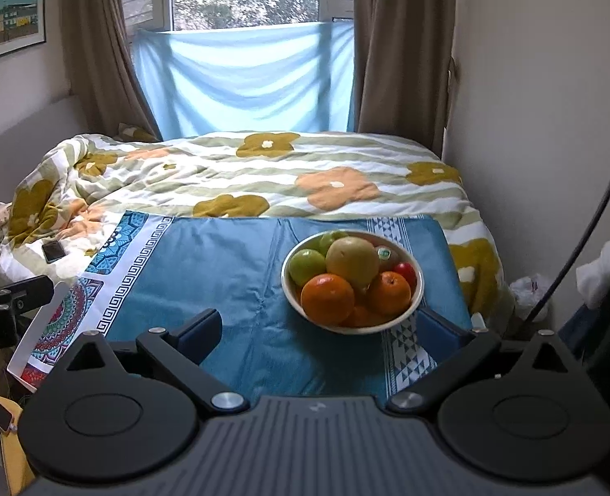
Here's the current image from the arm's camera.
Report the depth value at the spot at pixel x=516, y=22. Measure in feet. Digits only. 2.2
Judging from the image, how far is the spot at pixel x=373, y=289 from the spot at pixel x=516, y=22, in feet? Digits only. 3.7
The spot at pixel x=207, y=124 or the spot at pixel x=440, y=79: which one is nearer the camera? spot at pixel x=440, y=79
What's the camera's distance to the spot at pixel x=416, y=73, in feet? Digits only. 4.4
